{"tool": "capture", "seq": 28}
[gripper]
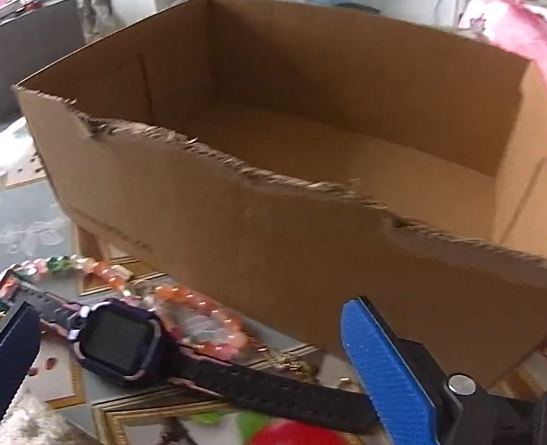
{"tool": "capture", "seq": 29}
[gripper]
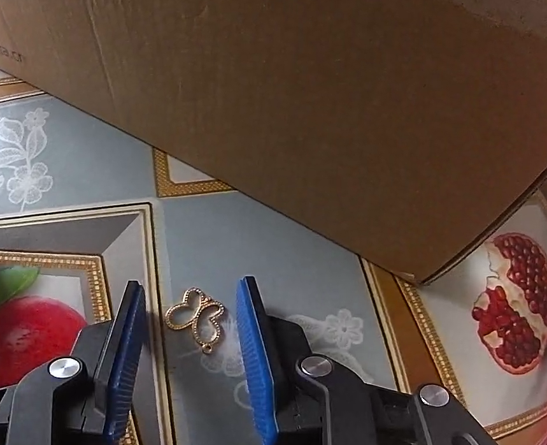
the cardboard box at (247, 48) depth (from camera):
9.2 cm
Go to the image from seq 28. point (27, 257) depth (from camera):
25.2 cm
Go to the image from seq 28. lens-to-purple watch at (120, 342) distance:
19.7 cm
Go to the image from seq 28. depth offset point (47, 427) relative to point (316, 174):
-15.0 cm
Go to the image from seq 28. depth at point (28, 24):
123.6 cm
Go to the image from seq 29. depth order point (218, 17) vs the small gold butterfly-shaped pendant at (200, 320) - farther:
the small gold butterfly-shaped pendant at (200, 320)
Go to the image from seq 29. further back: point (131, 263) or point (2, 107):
point (2, 107)
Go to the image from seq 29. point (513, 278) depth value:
14.5 cm
